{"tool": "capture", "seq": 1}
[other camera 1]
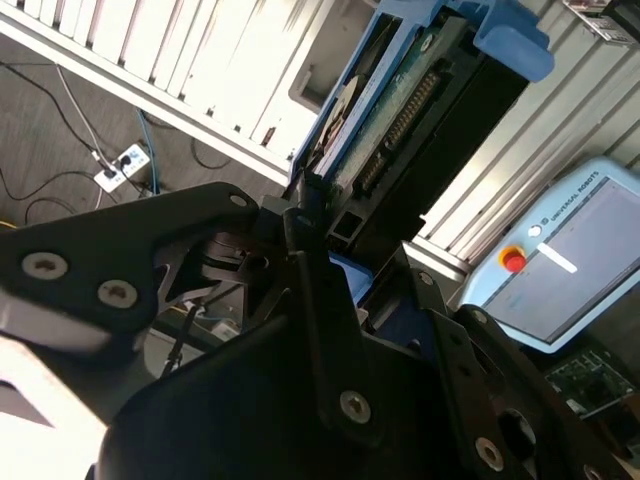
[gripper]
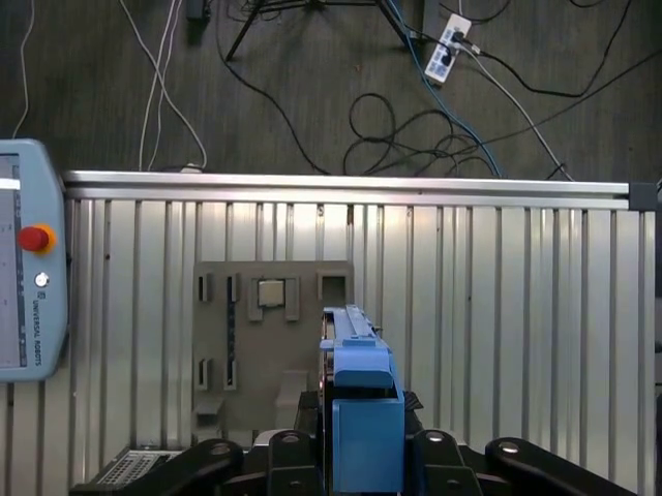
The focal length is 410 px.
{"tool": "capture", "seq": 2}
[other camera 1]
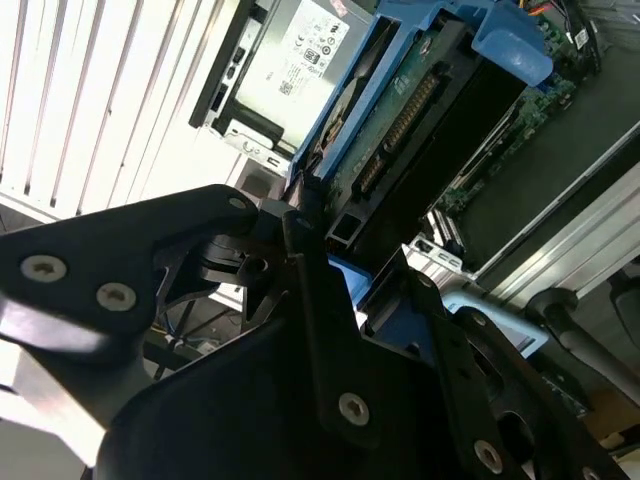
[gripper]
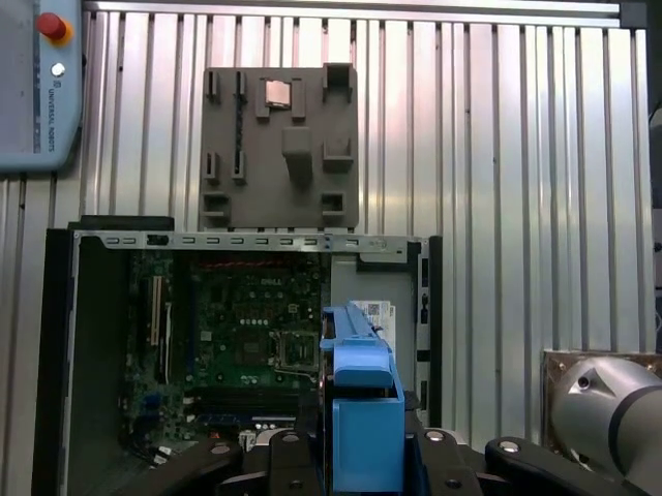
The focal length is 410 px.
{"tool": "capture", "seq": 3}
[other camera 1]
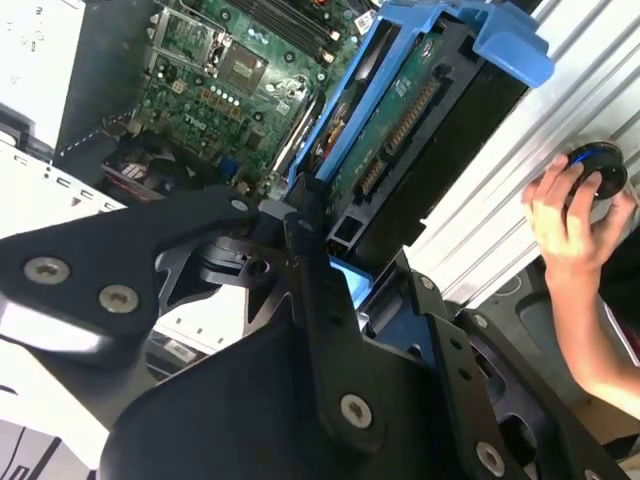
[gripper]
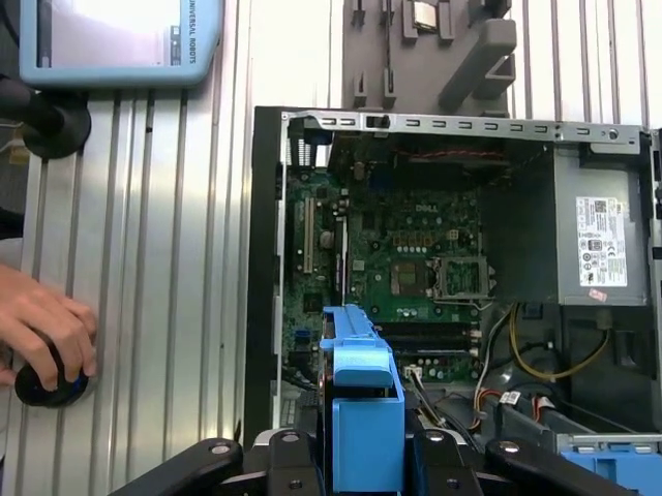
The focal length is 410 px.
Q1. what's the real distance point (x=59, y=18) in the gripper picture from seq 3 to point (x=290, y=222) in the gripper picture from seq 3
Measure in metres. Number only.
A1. 0.36

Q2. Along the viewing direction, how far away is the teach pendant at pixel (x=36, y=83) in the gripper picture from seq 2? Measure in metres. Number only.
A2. 0.52

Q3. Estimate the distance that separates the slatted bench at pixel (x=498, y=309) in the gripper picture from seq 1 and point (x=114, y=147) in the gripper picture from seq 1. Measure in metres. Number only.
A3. 1.34

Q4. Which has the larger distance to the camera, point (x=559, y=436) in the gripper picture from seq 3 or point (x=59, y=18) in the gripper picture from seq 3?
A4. point (x=59, y=18) in the gripper picture from seq 3

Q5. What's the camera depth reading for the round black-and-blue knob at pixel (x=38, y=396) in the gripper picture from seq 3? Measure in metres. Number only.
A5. 0.41

